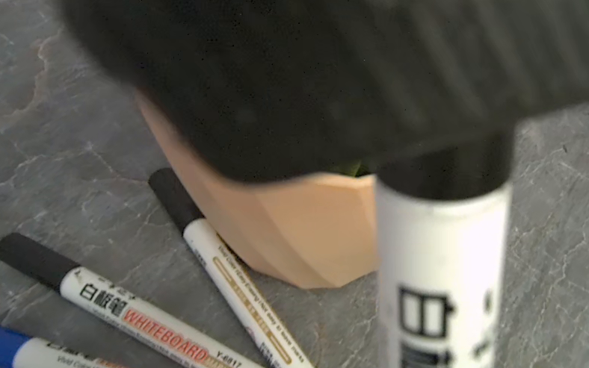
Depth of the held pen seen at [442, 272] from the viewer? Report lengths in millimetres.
Its depth is about 53 millimetres.
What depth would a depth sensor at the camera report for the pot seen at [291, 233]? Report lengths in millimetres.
Roughly 177 millimetres.
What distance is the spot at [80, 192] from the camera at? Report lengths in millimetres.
Looks like 288 millimetres.
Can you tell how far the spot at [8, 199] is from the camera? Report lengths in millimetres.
Maybe 287 millimetres.
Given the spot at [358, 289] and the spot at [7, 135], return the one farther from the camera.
The spot at [7, 135] is further away.
